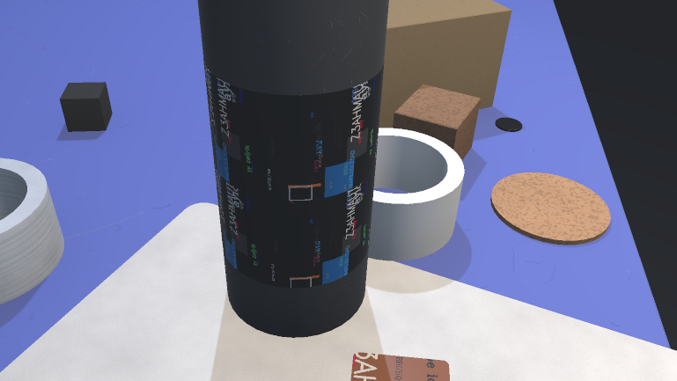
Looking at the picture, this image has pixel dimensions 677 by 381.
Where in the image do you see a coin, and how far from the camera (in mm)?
[508, 124], 574 mm

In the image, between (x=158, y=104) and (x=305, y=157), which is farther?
(x=158, y=104)

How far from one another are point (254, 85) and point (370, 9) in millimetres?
59

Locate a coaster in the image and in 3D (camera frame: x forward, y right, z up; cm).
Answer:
(550, 208), at (46.0, 16.2, -1.4)

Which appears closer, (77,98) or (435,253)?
(435,253)

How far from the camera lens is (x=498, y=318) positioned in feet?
1.210

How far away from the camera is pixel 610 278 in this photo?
0.404 meters

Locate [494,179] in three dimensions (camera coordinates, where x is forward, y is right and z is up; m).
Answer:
(0.499, 0.129, 0.009)

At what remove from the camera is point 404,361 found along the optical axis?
0.339 metres

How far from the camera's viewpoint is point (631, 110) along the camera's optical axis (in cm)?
229.9

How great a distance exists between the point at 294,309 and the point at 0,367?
16.3cm

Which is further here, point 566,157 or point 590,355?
point 566,157

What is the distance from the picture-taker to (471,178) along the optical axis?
1.638 ft

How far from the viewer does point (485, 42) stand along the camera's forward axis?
55.9cm

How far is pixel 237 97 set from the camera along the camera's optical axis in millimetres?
271

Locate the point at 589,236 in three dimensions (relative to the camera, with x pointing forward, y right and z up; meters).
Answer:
(0.434, 0.181, -0.033)

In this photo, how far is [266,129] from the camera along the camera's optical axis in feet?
0.899

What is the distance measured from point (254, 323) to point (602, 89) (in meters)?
2.421

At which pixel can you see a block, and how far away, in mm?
[86,106], 527 mm

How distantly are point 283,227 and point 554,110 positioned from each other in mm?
400
